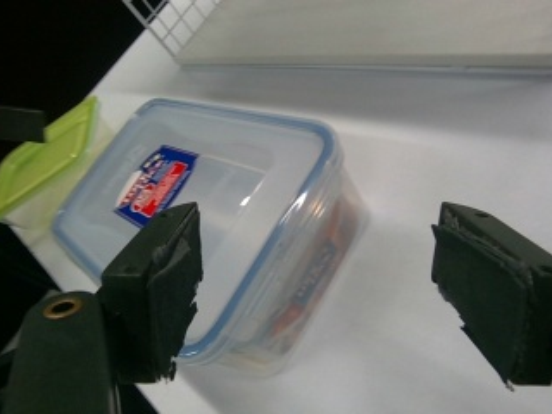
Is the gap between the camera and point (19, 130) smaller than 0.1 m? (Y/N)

N

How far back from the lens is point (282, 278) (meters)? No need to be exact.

0.16

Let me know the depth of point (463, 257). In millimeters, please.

86

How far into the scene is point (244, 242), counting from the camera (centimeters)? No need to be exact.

16

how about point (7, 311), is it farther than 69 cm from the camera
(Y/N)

Y

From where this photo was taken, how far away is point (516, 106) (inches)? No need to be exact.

8

